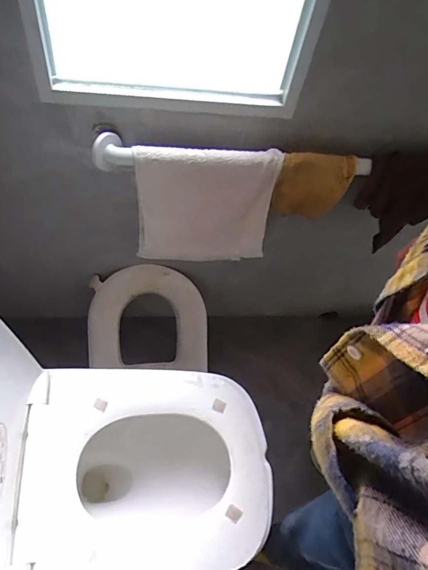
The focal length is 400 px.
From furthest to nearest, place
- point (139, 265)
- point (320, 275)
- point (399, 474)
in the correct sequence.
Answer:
point (320, 275) → point (139, 265) → point (399, 474)

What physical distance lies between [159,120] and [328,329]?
3.555ft

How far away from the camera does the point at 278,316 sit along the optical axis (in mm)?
1607

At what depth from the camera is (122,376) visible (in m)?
0.901

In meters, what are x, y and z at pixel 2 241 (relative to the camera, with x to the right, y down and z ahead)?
(-0.599, -0.122, 1.110)

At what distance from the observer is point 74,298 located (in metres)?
1.343

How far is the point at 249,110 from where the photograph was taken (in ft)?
2.804

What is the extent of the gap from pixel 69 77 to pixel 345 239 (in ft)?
2.754

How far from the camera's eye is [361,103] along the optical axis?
0.872 metres

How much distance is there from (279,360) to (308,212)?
0.759 meters

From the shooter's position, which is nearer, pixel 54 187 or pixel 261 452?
pixel 261 452

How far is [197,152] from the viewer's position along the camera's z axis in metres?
0.835

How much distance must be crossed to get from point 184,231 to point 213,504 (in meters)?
0.610

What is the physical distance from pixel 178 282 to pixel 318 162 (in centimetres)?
58.9

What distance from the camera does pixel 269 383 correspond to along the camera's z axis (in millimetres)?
1532

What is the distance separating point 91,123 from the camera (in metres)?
0.831

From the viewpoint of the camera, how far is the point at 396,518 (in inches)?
5.96

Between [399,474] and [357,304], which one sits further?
[357,304]

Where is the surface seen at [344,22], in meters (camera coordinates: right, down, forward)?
(0.229, -0.462, 0.722)

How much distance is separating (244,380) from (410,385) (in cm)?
133.0

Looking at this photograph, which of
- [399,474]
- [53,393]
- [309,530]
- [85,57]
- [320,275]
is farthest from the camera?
[320,275]

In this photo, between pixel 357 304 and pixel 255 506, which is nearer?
pixel 255 506

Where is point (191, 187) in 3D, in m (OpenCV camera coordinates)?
(-0.051, -0.216, 0.892)
